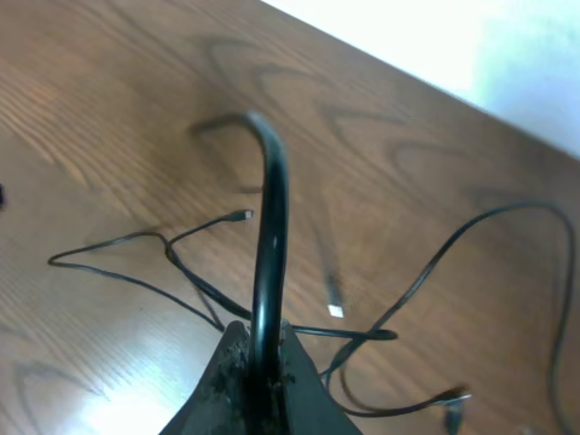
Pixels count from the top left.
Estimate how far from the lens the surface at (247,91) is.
Close to 51.4 cm.

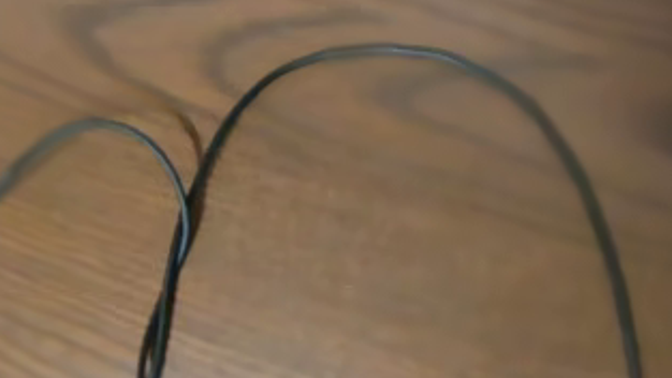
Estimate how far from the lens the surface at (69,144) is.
Close to 40.8 cm.

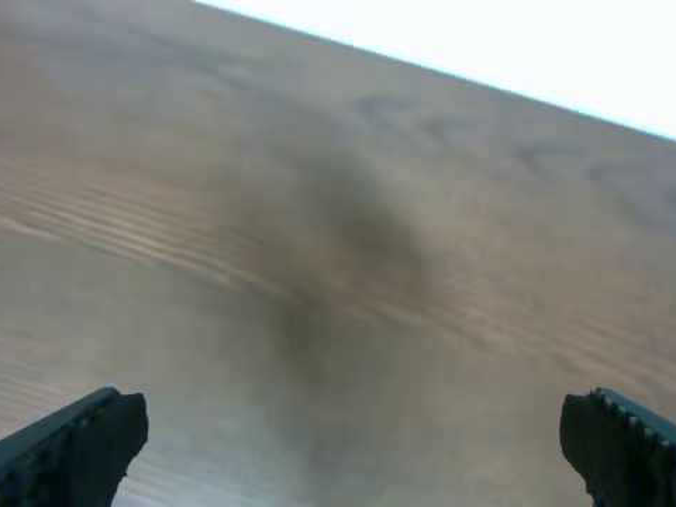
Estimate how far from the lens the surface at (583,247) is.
Close to 48.9 cm.

